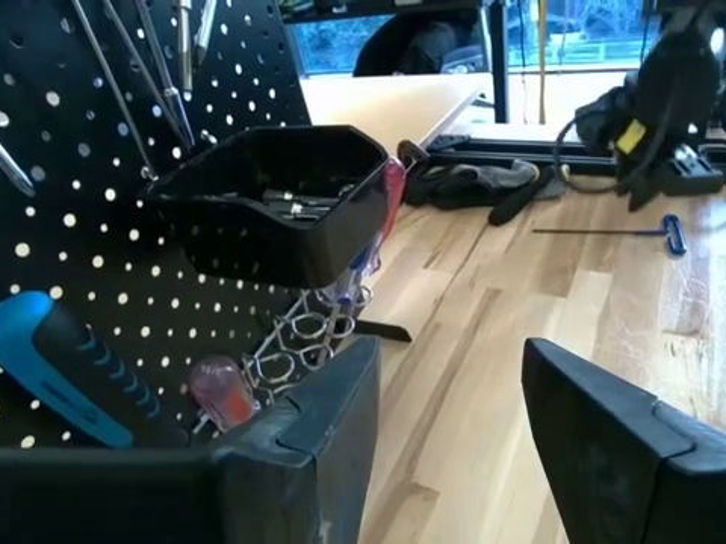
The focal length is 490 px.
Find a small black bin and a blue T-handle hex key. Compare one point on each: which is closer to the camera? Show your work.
Small black bin: at (316, 160), depth ≈ 31.5 cm
Blue T-handle hex key: at (670, 228), depth ≈ 58.6 cm
Comparison: 31.5 < 58.6
Closer: small black bin
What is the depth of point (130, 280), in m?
0.270
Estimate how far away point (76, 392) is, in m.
0.213
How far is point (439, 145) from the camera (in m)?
0.858
